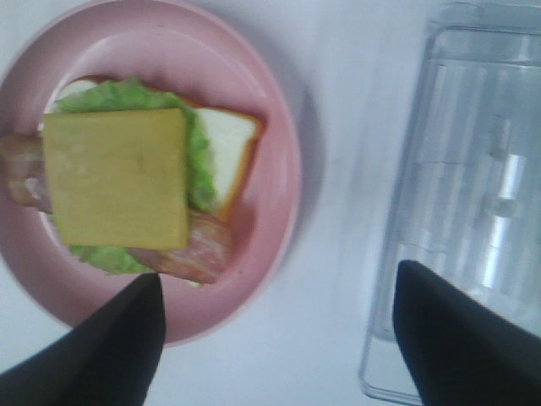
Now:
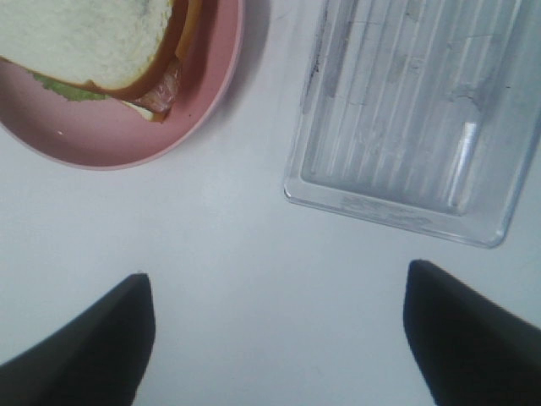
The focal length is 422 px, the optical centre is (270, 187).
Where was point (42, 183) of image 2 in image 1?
hidden
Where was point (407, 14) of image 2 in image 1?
[487, 153]
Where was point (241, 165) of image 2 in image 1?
[302, 322]
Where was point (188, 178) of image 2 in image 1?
[242, 337]
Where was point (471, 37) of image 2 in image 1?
out of view
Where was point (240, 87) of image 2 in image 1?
[295, 237]
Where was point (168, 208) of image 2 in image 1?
[222, 371]
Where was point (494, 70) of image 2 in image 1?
out of view
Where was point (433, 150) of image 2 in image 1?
[534, 302]
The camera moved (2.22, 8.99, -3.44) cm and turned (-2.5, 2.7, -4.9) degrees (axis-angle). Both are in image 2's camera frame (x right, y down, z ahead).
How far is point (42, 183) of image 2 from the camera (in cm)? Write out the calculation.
Match in image 1: hidden, so can't triangulate
Depth ≈ 33.1 cm
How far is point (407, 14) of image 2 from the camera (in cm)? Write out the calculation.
Match in image 1: (487, 153)
Lens distortion: small
Corrected for the turn = (487, 153) rotated by (2.5, -2.7, 4.9) degrees = (466, 153)
Parallax in y = 153 − 14 = 139 px
Pixels from centre = 153 − 187 = -34 px
Depth = (focal length × move down − pixels from centre × move ahead) ÷ parallax = (422 × 8.99 − (-34) × (-3.44)) ÷ 139 = (3793.78 − 116.96) ÷ 139 = 3676.82 ÷ 139 = 26.5 cm
